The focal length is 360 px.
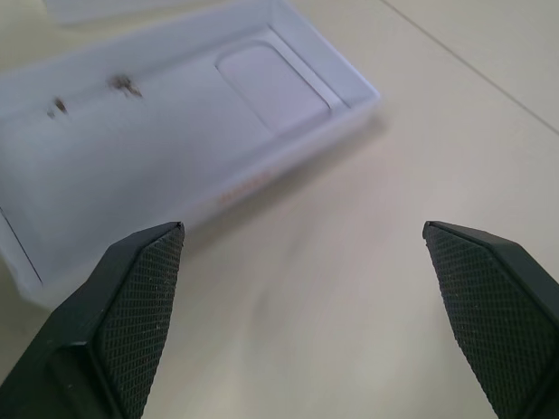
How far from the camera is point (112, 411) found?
0.061m

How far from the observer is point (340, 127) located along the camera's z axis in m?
0.204

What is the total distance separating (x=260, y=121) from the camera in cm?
20.9

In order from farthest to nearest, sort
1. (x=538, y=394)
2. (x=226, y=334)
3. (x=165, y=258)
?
(x=226, y=334) > (x=165, y=258) > (x=538, y=394)

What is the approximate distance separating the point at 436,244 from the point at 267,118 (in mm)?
140

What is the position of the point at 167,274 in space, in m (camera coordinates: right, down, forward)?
(-0.027, 0.016, 0.087)

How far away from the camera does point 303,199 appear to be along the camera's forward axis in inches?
7.36

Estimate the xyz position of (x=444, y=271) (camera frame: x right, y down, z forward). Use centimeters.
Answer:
(4.3, 1.6, 9.2)

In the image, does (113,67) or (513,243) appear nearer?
(513,243)

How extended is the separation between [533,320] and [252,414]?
0.358 feet

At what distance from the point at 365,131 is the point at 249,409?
16.3cm

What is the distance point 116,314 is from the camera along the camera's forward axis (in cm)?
6.1

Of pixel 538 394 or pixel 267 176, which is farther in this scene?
pixel 267 176

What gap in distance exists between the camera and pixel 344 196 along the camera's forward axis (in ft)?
0.631

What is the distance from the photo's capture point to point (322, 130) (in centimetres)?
19.3

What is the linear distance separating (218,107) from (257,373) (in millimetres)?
145

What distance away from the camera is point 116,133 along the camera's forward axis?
0.617 ft

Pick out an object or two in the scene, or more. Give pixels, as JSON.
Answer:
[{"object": "lid", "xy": [151, 129]}]
